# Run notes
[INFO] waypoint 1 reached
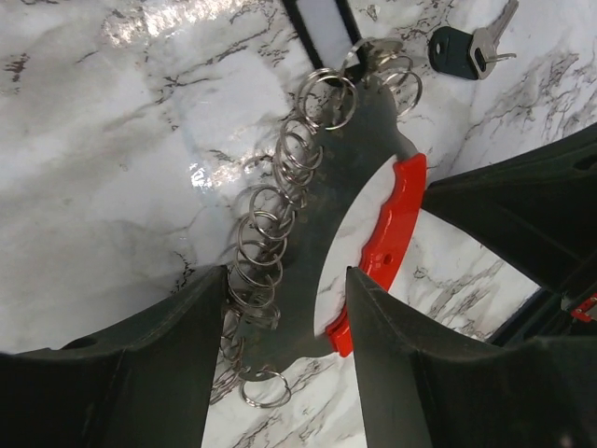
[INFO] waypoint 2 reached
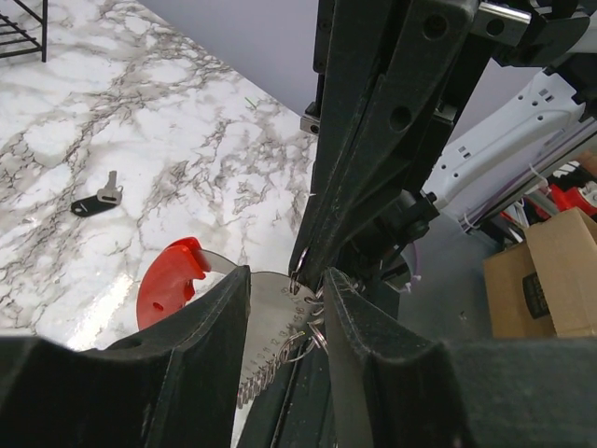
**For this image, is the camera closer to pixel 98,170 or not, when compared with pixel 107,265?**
No.

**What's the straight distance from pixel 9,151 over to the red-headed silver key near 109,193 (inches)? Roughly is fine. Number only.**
4

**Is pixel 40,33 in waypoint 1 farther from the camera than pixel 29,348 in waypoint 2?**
Yes.

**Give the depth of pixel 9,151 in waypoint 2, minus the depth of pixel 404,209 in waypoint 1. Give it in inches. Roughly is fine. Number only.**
7

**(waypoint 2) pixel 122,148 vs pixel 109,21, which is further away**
pixel 109,21

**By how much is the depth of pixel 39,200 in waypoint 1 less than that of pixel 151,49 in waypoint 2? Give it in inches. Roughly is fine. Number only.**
20

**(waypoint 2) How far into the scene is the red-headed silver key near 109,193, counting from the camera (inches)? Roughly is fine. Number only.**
16

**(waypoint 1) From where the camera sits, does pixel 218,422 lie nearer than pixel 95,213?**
No.

